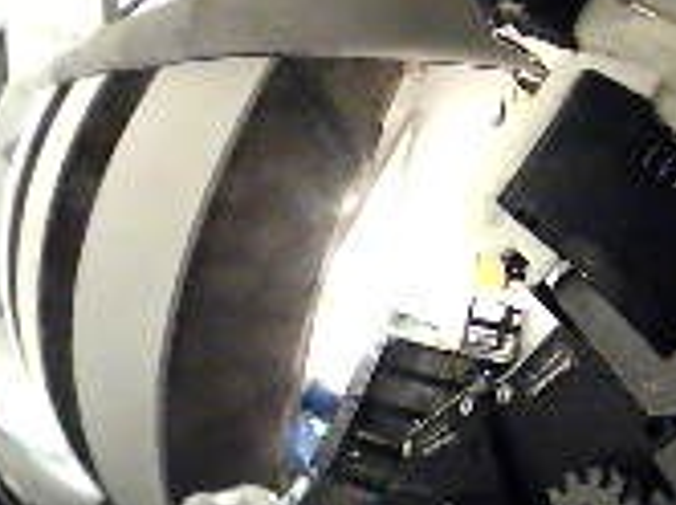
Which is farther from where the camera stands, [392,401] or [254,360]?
[392,401]

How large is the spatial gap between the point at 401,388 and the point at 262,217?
8.959ft

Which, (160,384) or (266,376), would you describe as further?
(266,376)

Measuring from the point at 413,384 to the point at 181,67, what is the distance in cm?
408.2

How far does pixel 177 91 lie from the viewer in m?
2.073

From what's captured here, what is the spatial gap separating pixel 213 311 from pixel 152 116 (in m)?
1.531

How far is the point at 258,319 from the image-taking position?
8.300 feet

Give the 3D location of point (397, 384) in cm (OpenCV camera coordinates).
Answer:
(66.6, 164.6, 373.3)

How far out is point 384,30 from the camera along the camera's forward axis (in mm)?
1352

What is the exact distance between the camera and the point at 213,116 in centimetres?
185.9

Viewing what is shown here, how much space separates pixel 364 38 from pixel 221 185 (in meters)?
1.190

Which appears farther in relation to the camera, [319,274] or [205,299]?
[319,274]

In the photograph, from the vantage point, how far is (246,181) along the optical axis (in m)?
1.976

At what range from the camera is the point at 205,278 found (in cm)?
194.4

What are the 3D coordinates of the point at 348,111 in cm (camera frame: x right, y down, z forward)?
(6.4, -126.5, 263.7)

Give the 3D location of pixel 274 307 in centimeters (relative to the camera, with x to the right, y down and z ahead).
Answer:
(-53.2, 46.8, 267.2)

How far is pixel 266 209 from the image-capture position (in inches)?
88.17

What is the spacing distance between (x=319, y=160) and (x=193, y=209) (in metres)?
1.171

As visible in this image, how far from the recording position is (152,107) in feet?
7.039

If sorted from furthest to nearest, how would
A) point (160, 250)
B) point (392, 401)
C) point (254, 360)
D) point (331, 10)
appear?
point (392, 401) → point (254, 360) → point (160, 250) → point (331, 10)

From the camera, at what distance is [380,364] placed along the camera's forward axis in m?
3.894

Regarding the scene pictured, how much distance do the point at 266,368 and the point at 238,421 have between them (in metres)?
0.554

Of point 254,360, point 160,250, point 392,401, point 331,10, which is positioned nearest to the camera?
point 331,10
